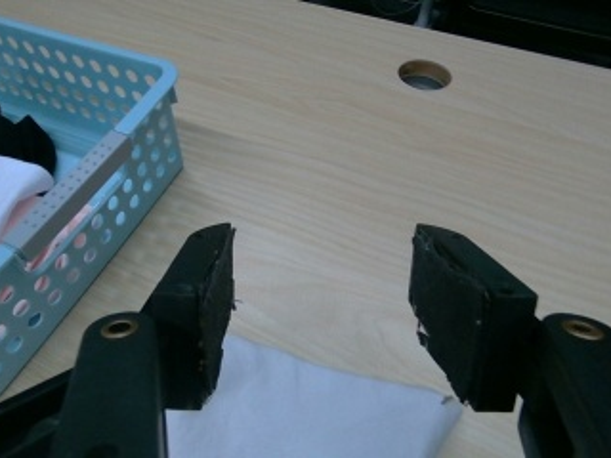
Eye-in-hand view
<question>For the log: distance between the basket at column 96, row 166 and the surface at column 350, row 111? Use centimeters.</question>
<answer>22.5 cm</answer>
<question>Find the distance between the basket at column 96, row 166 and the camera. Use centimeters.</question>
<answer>19.9 cm</answer>
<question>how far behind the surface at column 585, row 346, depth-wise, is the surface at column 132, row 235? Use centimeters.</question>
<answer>21.1 cm</answer>
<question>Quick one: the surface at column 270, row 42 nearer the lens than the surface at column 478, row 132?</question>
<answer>no</answer>
